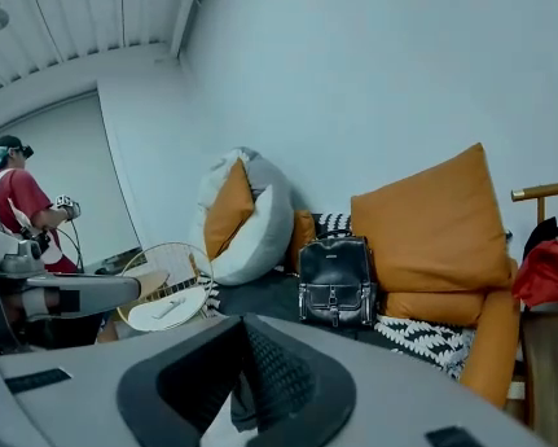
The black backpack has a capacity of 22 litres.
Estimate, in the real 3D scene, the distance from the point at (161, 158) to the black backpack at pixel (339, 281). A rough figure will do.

The direct distance between the point at (161, 158) and the black backpack at pixel (339, 281) works out to 196 centimeters.

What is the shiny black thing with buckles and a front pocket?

It is a black backpack.

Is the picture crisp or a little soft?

A little soft.

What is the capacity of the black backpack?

The black backpack has a capacity of 22 litres.

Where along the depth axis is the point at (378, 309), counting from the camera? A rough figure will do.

The depth of the point at (378, 309) is 61 centimeters.

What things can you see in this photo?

I can see a black backpack, orange cushions, a white beanbag, a round guitar-like object, a person in a red shirt and part of some robotic equipment.

